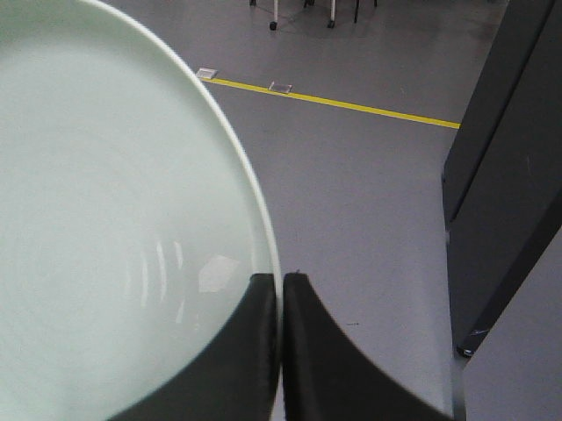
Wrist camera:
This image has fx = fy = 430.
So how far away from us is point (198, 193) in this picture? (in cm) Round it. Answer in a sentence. In this image, the depth of point (198, 193) is roughly 14cm.
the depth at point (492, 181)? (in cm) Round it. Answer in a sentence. From the lens, point (492, 181) is about 122cm away.
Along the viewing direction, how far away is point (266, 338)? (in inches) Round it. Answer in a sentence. The camera is separated from point (266, 338) by 3in.
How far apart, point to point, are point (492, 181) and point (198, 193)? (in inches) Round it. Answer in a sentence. As the crow flies, point (492, 181) to point (198, 193) is 49in.
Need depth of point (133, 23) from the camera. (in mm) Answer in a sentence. The estimated depth of point (133, 23) from the camera is 127mm.
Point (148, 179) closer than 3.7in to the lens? no
